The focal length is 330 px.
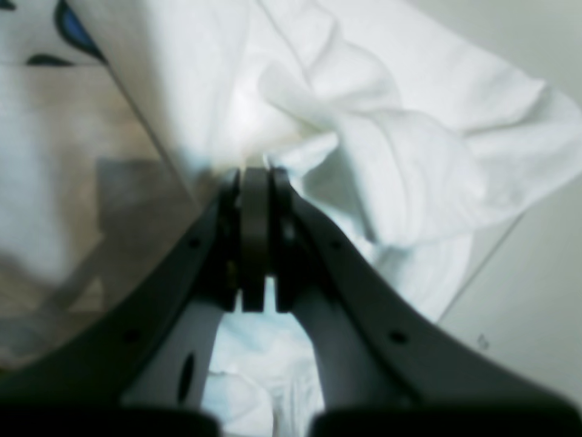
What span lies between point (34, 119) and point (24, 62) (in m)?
0.02

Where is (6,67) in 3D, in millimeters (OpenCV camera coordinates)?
(-114, -61, 124)

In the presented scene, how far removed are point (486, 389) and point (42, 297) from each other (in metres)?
0.18

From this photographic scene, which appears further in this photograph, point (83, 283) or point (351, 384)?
point (83, 283)

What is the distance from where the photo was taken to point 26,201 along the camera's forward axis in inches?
5.50

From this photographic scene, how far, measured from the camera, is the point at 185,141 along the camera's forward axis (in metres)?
0.12

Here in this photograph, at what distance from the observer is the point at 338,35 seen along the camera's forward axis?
0.13 m

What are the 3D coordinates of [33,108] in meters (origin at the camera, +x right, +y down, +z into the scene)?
(-0.108, -0.046, 0.130)

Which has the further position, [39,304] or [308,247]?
[39,304]

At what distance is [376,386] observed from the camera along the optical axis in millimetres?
57

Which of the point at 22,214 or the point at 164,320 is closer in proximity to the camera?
the point at 164,320

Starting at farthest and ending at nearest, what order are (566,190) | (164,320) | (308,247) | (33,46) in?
(566,190) > (33,46) > (308,247) > (164,320)

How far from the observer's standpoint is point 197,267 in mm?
75

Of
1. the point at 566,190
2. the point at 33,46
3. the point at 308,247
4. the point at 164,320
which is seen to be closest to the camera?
the point at 164,320

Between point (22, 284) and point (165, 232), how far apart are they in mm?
78

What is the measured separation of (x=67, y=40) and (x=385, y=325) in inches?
6.00

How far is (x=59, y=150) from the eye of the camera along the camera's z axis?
0.447 feet

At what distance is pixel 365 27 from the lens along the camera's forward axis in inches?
5.54

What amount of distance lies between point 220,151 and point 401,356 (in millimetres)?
95

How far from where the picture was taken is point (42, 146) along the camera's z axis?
0.14 m

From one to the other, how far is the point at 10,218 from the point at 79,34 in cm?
8.6

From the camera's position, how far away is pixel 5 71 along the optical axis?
0.12 m

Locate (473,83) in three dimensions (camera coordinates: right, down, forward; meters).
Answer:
(0.081, -0.060, 0.155)
